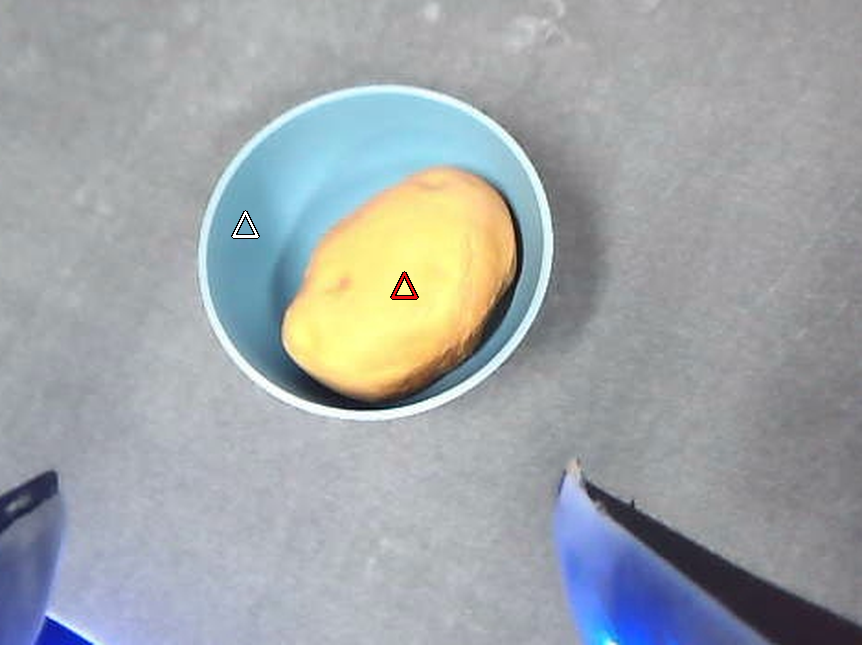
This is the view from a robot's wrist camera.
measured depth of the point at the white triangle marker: 31.2 centimeters
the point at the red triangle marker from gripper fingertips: 15.1 centimeters
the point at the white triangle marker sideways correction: left: 2.4 centimeters
